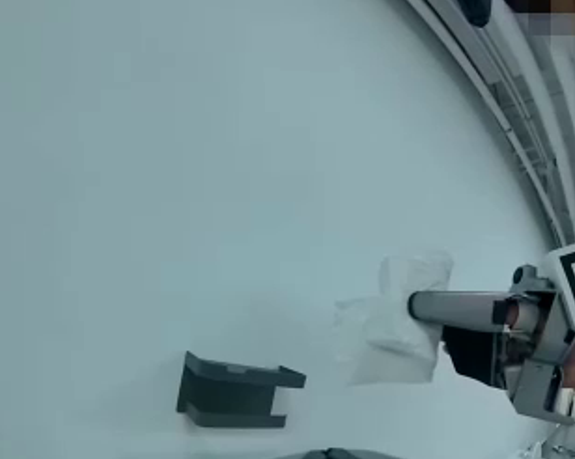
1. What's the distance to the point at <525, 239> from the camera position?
Approx. 1.570 metres
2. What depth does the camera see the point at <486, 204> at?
Approx. 1.173 metres
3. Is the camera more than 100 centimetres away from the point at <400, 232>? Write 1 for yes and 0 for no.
0
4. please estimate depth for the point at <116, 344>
Approx. 0.339 metres
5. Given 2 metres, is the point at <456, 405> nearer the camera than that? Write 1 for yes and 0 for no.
1
